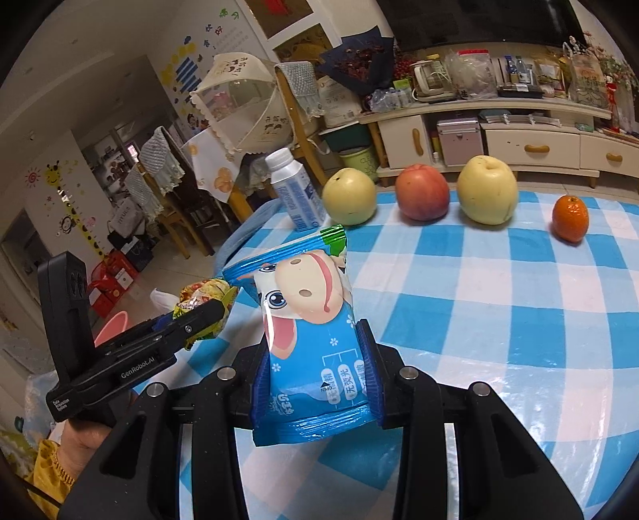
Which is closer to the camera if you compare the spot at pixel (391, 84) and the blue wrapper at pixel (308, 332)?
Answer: The blue wrapper at pixel (308, 332)
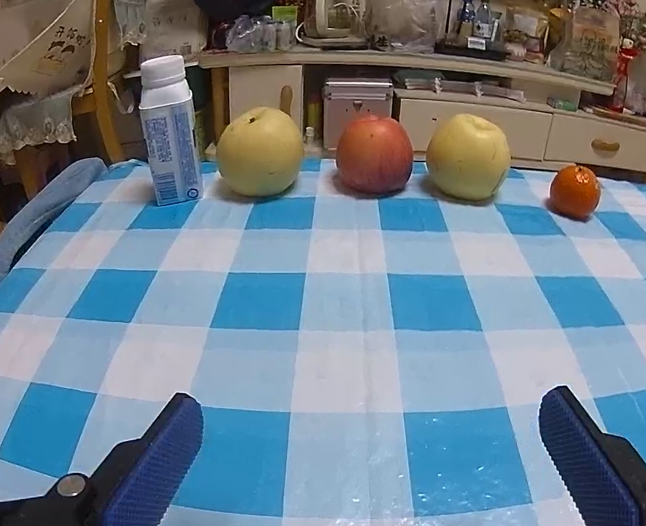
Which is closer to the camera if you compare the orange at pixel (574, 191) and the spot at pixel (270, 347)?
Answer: The spot at pixel (270, 347)
